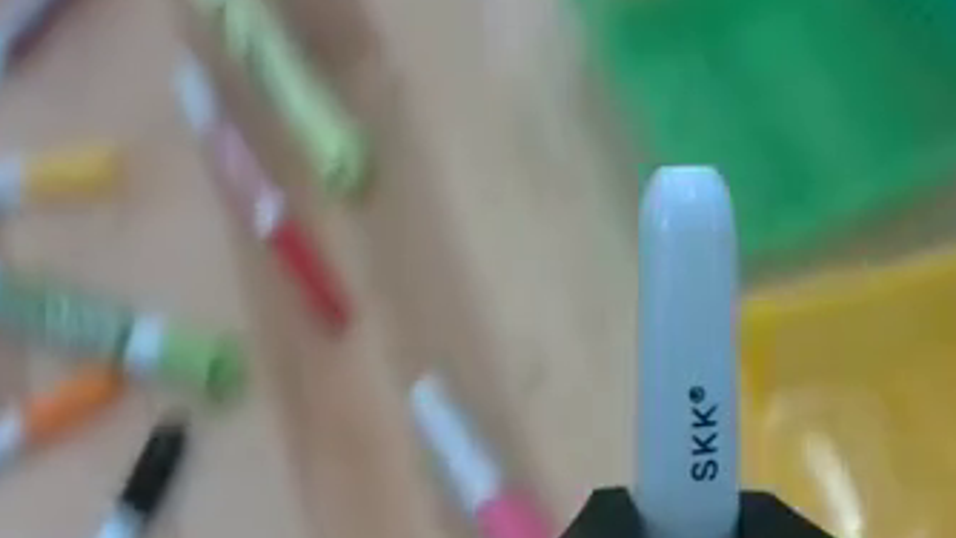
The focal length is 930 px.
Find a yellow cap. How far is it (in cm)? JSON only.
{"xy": [67, 173], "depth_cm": 36.8}
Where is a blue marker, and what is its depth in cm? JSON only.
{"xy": [685, 490], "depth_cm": 9.5}
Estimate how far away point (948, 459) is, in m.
0.304
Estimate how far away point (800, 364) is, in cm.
30.6
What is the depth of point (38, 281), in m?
0.362
